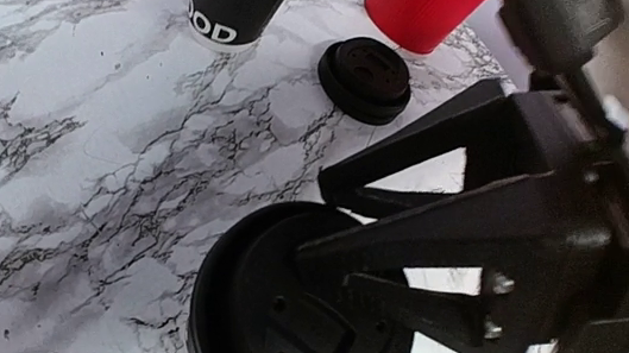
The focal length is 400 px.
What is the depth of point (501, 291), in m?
0.091
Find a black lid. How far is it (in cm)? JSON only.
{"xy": [362, 74], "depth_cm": 32.9}
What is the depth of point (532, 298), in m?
0.084
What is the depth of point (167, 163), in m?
0.260
